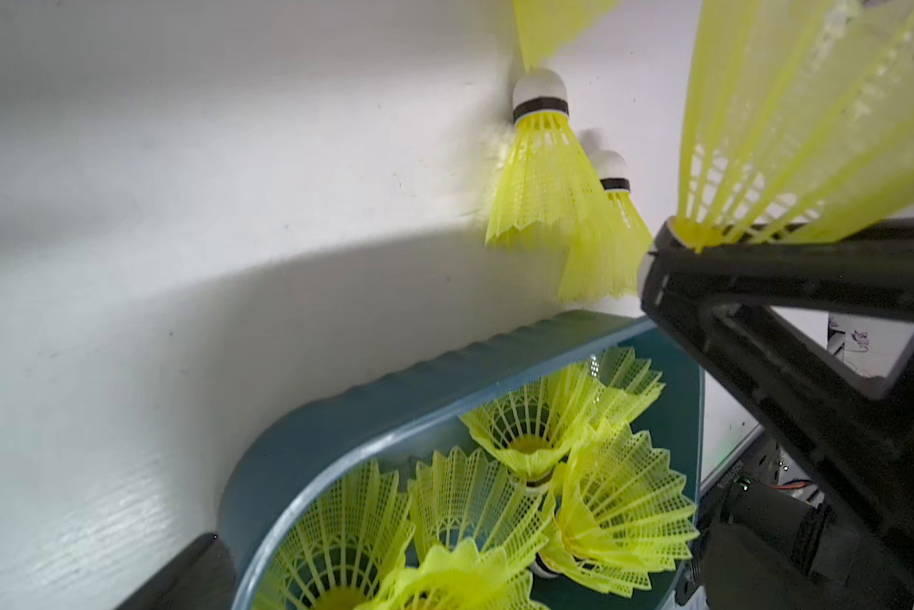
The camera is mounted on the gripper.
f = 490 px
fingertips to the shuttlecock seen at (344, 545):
133mm
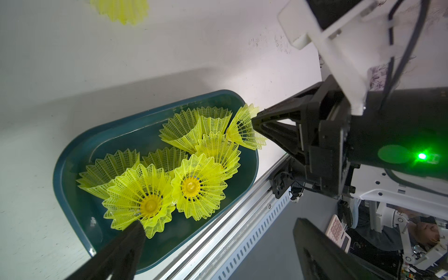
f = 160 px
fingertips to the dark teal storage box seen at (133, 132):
183mm
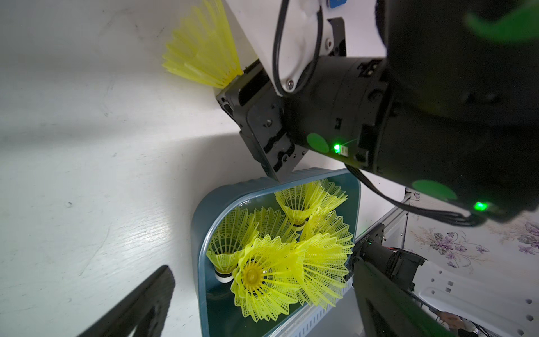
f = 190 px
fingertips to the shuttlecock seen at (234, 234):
135mm
